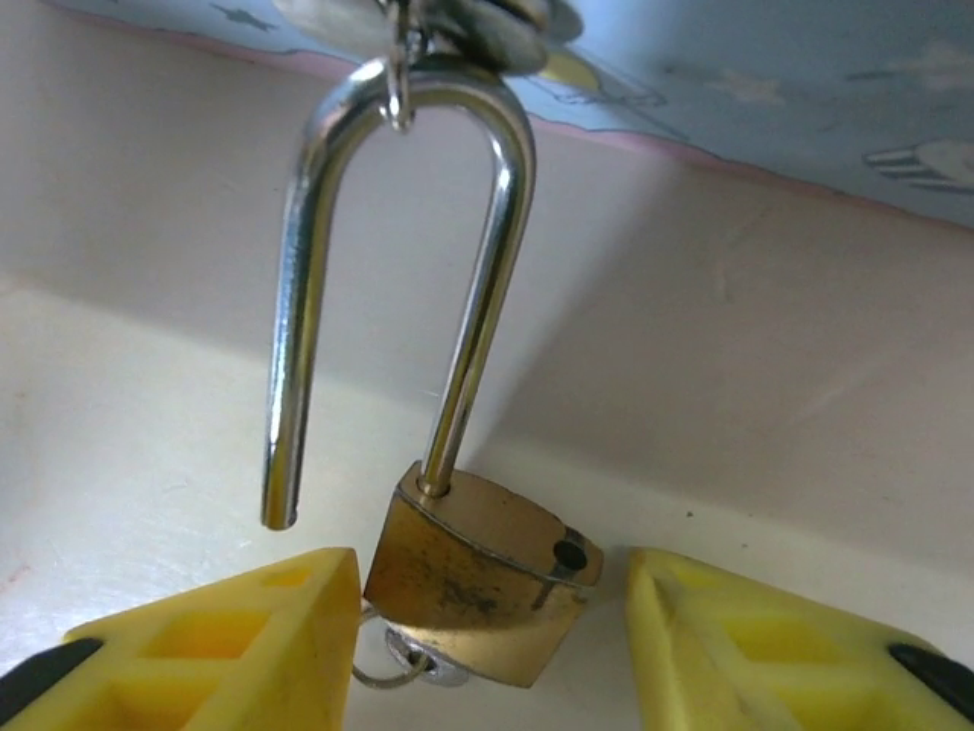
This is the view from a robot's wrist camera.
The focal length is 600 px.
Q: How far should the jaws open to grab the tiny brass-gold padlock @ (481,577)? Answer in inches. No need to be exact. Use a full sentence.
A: From the image, the width of the tiny brass-gold padlock @ (481,577) is estimated at 1 inch.
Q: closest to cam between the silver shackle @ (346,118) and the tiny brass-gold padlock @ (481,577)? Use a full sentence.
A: Comparing the silver shackle @ (346,118) with the tiny brass-gold padlock @ (481,577), the nearer to the camera is the silver shackle.
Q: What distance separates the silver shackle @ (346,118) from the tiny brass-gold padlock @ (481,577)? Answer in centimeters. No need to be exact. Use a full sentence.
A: The silver shackle @ (346,118) and the tiny brass-gold padlock @ (481,577) sit about 6 centimeters from each other.
